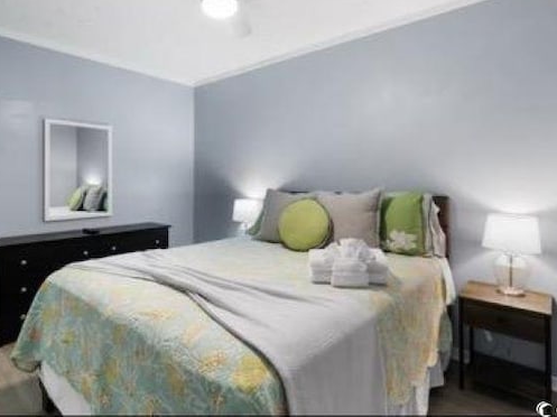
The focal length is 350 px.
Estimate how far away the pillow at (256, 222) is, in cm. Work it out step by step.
Edge pixels: (262, 211), (247, 234)
True size ≈ 23.6 cm
Apparent size = sqrt((262 - 247)^2 + (234 - 211)^2) = 27 px
Depth = focal length * true size / apparent size = 350 * 23.6 / 27 = 305.9 cm
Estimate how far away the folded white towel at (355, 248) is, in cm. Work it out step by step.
Edge pixels: (337, 246), (369, 252)
True size ≈ 13.6 cm
Apparent size = sqrt((369 - 337)^2 + (252 - 246)^2) = 33 px
Depth = focal length * true size / apparent size = 350 * 13.6 / 33 = 144.2 cm
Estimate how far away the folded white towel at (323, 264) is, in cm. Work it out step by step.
Edge pixels: (328, 246), (328, 284)
True size ≈ 16.4 cm
Apparent size = 284 - 246 = 38 px
Depth = focal length * true size / apparent size = 350 * 16.4 / 38 = 151.1 cm
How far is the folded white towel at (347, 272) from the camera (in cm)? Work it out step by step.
Edge pixels: (331, 273), (368, 273)
True size ≈ 15.1 cm
Apparent size = 368 - 331 = 37 px
Depth = focal length * true size / apparent size = 350 * 15.1 / 37 = 142.8 cm
